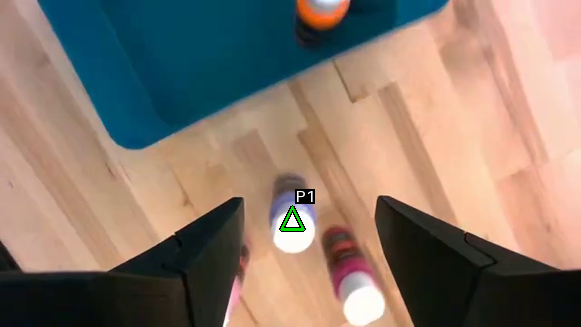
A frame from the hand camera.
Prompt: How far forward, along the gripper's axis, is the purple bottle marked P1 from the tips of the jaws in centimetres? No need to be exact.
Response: 6 centimetres

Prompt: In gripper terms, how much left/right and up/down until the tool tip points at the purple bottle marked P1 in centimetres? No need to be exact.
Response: Left: 1 centimetre, then down: 4 centimetres

